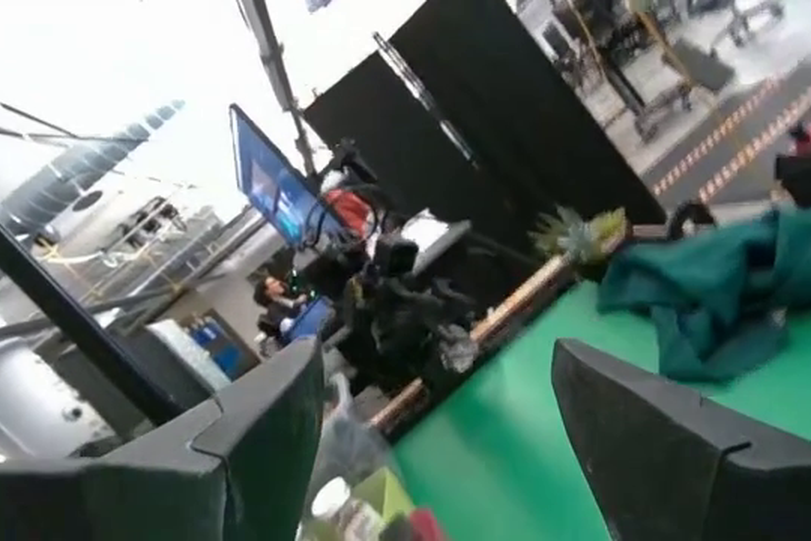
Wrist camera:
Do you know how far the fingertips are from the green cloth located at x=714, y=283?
around 43.0 cm
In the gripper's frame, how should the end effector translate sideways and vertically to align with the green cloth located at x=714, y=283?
right 27.7 cm / down 10.6 cm
